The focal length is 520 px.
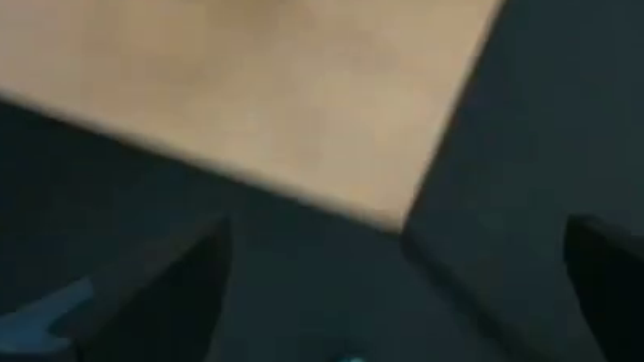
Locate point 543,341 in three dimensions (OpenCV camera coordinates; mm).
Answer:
(159, 115, 369)

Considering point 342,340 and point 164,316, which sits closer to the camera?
point 164,316

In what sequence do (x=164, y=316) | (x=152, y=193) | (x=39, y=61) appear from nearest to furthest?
(x=164, y=316) < (x=39, y=61) < (x=152, y=193)

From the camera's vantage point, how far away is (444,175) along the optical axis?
12.35 inches

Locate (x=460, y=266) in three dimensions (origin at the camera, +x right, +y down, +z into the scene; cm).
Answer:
(9.0, 5.5, 33.5)

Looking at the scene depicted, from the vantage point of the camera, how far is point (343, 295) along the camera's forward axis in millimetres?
325

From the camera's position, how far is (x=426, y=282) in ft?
1.095

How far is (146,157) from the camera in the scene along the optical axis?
0.279m

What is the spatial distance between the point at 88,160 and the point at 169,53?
93 millimetres

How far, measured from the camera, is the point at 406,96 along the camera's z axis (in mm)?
245

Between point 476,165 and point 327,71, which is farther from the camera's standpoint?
point 476,165

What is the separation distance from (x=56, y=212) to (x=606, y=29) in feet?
1.118

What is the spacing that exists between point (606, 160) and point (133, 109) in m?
0.299

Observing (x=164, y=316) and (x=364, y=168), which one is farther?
(x=364, y=168)

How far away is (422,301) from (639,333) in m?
0.260

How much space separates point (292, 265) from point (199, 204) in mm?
66

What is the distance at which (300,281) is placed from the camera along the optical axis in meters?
0.317

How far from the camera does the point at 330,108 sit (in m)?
0.237

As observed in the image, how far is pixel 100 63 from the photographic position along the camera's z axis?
21.0 cm

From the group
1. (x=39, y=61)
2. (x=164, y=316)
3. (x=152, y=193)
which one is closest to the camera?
(x=164, y=316)

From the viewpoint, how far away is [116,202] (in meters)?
0.285

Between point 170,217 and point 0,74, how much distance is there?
0.115 metres

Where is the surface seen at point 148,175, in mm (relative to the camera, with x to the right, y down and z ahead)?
(-92, -3, 283)
